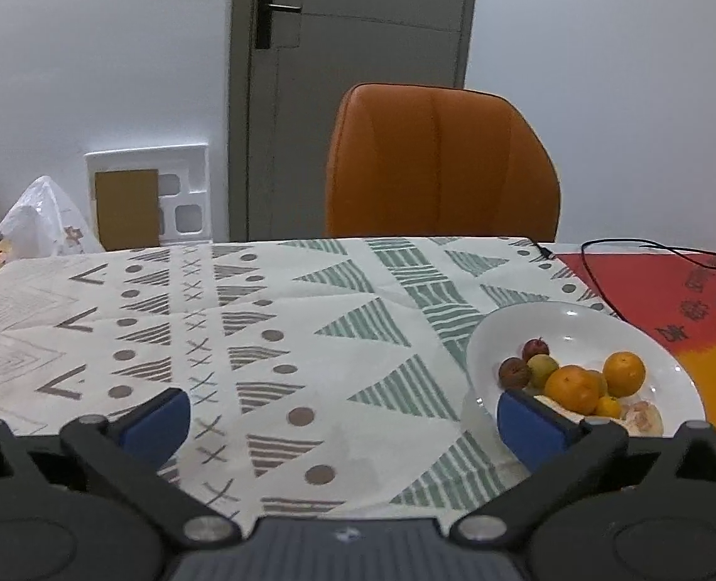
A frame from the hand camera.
Along the depth axis, the point at (x=37, y=168) lies beyond the point at (x=166, y=545) by 133.2 cm.
Seen from the camera, the point at (x=542, y=247) lies at a depth of 56.8 cm.
A straight line from the point at (x=37, y=168) to the point at (x=338, y=9) would be 123.1 cm long.
The depth of the point at (x=436, y=142) is 81.2 cm.
Looking at the point at (x=176, y=378) and the point at (x=338, y=9), the camera sits closer to the point at (x=176, y=378).
Seen from the camera, the point at (x=688, y=412) lies at a depth of 29.2 cm.
